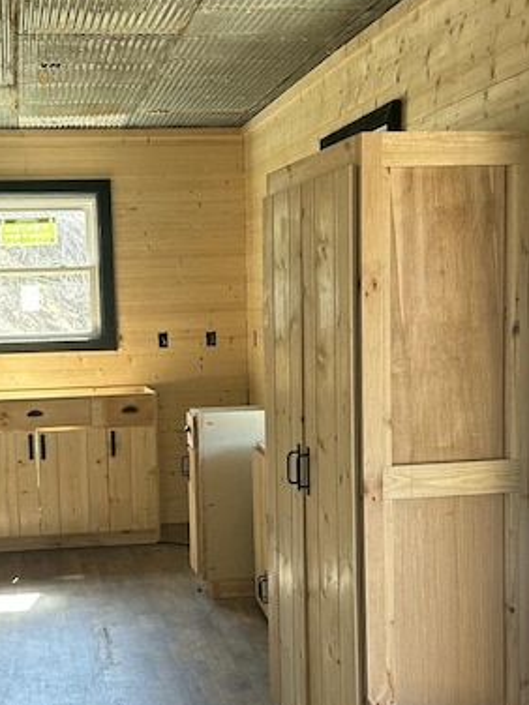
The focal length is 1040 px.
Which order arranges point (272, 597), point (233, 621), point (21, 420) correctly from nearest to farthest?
point (272, 597), point (233, 621), point (21, 420)

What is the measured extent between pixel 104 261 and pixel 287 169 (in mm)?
3469

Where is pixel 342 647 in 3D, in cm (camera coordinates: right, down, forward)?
(22, 86, 299)

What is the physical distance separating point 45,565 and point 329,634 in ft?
10.2

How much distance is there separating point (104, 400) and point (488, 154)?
12.3 feet

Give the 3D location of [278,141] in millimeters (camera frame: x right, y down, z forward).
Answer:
(68, -1188, 6020)

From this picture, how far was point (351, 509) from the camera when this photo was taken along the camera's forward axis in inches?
114

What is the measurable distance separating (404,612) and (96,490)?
3.57 m

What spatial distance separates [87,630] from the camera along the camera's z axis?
4.60 m

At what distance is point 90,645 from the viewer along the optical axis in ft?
14.4

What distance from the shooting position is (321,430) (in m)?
3.11

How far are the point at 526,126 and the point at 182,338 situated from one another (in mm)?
3904

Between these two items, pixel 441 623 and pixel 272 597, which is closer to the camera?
pixel 441 623

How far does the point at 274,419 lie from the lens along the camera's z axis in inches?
142

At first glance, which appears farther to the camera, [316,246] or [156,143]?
[156,143]

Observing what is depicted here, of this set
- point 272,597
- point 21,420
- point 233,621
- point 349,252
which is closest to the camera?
point 349,252

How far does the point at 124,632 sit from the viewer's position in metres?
4.57

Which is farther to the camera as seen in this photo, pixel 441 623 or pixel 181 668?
pixel 181 668

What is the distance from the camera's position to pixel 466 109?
3.57 m

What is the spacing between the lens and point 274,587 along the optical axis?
366cm

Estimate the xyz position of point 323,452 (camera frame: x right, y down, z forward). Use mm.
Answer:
(172, 301, 3108)

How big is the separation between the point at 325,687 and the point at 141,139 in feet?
14.4

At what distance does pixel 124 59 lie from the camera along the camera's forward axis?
15.8 feet
